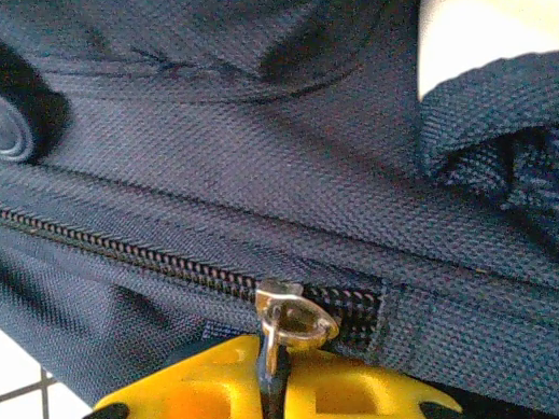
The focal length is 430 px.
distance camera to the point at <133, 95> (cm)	8
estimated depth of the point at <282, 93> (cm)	7
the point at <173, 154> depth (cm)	7
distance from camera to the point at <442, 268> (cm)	6
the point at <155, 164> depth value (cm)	8
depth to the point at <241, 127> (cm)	7
